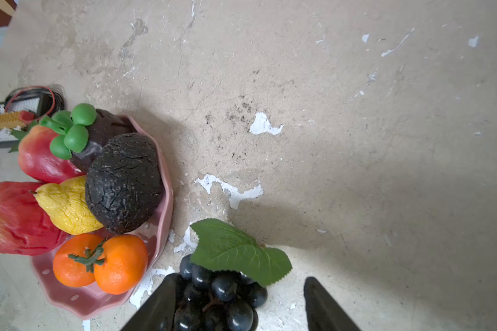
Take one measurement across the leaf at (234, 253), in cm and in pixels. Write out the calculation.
Real span: about 6.0 cm
Edges: (199, 238), (284, 275)
Apparent span = sqrt((284 - 199)^2 + (275 - 238)^2) = 93 px
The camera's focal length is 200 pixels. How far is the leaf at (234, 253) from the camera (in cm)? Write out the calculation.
Distance = focal length * real span / apparent span = 200 * 6.0 / 93 = 12.9 cm
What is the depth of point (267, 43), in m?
0.20
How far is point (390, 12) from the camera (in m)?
0.17
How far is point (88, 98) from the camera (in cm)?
27.7
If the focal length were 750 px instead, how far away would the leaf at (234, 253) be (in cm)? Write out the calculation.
Distance = focal length * real span / apparent span = 750 * 6.0 / 93 = 48.4 cm
